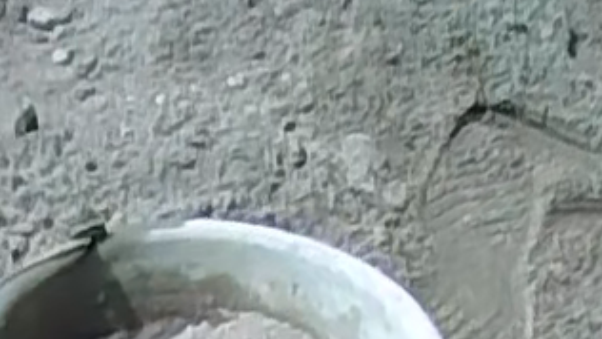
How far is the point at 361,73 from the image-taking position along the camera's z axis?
42.14 inches

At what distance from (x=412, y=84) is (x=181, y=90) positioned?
8.48 inches

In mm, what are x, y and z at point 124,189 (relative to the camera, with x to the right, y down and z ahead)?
(-132, 15, 903)

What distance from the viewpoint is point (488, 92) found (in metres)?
1.090

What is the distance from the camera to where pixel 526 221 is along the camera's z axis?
102.4 centimetres

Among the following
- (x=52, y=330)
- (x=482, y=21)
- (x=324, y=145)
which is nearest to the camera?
(x=52, y=330)

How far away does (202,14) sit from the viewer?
1127 mm

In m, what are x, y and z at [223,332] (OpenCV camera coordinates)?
(-0.046, 0.097, 0.708)

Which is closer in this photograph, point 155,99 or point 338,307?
point 338,307

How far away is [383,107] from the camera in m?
1.047

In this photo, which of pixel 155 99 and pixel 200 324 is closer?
pixel 200 324

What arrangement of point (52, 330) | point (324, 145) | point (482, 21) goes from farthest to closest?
point (482, 21) → point (324, 145) → point (52, 330)

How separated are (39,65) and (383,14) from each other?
37.5 centimetres

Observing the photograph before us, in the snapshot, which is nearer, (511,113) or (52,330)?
(52,330)

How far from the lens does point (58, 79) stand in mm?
1229

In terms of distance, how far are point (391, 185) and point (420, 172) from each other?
36 millimetres

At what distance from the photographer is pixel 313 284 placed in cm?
71.4

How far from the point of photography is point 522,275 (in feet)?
3.188

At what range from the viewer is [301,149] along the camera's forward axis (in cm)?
99.1

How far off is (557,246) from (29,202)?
17.15 inches

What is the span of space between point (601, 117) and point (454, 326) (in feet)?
1.009

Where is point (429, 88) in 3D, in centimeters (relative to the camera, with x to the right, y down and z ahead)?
(11.6, -7.3, 107.1)

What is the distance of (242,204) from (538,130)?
32.1 centimetres
